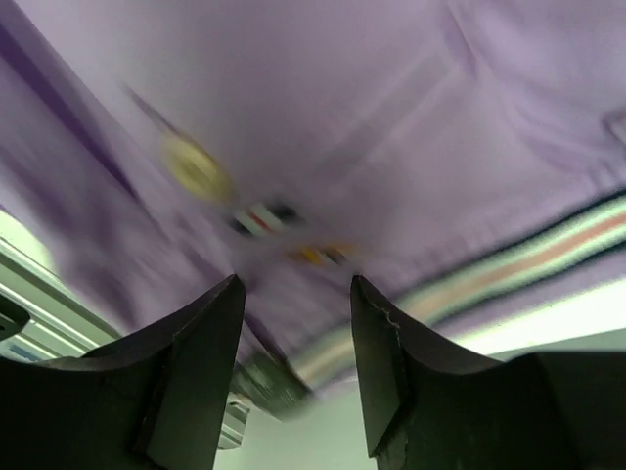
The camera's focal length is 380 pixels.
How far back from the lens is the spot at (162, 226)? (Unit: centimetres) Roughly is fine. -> The depth is 17 centimetres.
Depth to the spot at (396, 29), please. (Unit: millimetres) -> Looks like 106 millimetres.
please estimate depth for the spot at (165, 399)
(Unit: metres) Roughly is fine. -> Approximately 0.07 metres.
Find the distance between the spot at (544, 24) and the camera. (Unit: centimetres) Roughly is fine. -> Looks like 10 centimetres.
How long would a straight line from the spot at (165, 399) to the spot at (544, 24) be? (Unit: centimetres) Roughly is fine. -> Around 13 centimetres, point to point.
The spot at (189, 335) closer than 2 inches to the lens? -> no
